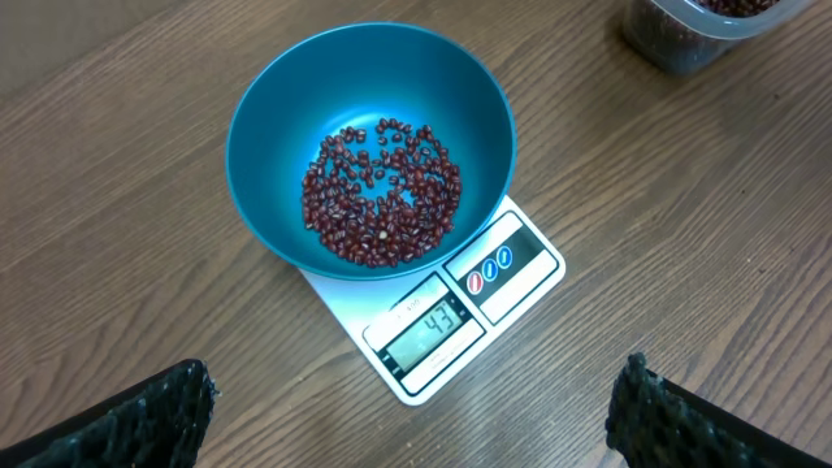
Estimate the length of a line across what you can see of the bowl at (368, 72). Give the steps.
Actual span ≈ 16.6 cm
Opposite edges: (226, 150), (515, 150)
Span in the image = 515 − 226 = 289 px
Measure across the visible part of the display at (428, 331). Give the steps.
Actual span ≈ 5.1 cm
Opposite edges: (396, 360), (453, 311)
Span in the image = √((453 − 396)² + (360 − 311)²) = 75 px
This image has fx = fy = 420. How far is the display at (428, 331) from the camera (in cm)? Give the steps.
Distance from the camera = focal length × actual span / span in the image = 420 × 5.1 / 75 = 28.6 cm
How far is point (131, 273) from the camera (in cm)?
32.8
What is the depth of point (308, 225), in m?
0.290
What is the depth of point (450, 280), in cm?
29.9
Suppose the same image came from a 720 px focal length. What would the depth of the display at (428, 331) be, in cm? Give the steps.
Distance from the camera = focal length × actual span / span in the image = 720 × 5.1 / 75 = 49.0 cm
